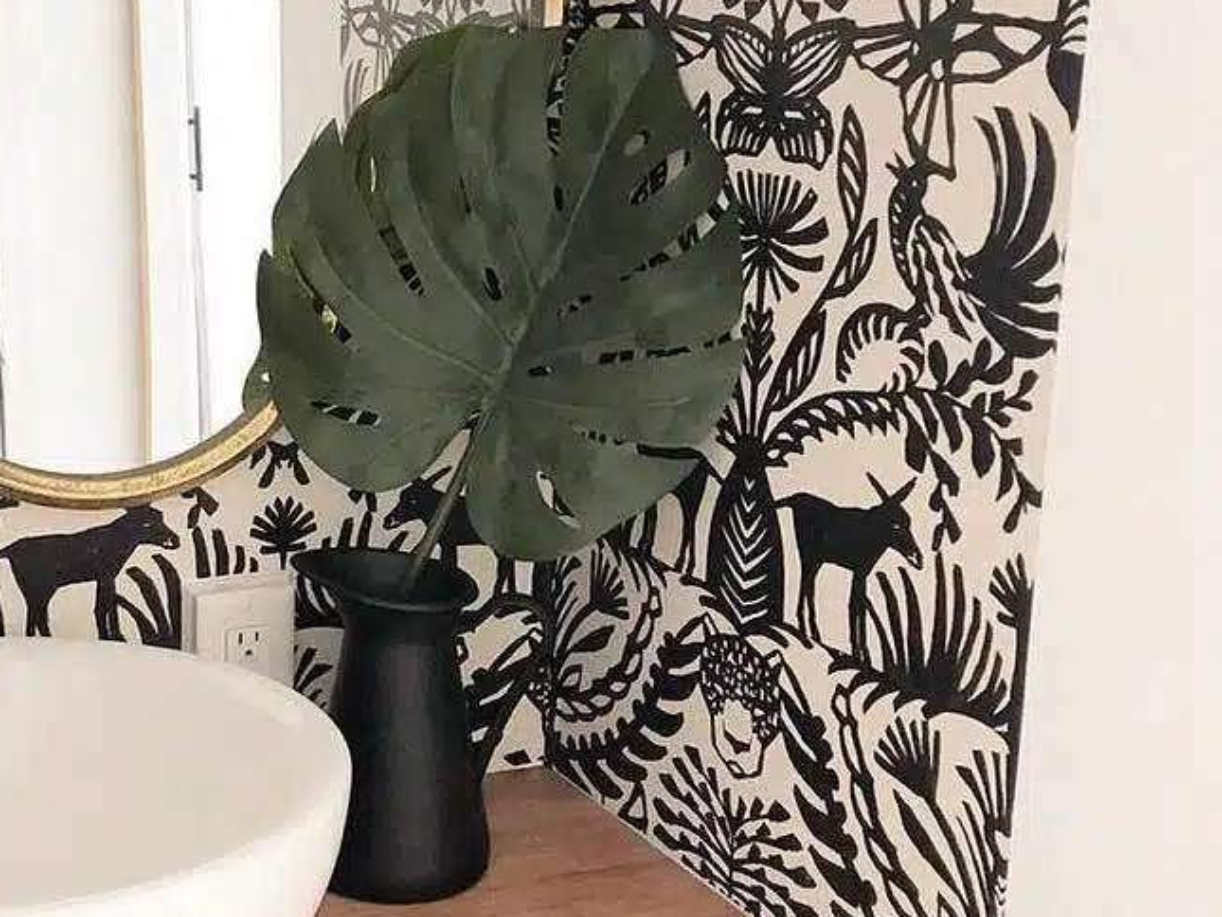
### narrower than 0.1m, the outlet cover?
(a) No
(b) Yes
(b)

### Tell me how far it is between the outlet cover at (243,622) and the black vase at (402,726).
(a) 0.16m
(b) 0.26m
(a)

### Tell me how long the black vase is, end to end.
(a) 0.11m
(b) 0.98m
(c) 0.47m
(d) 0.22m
(d)

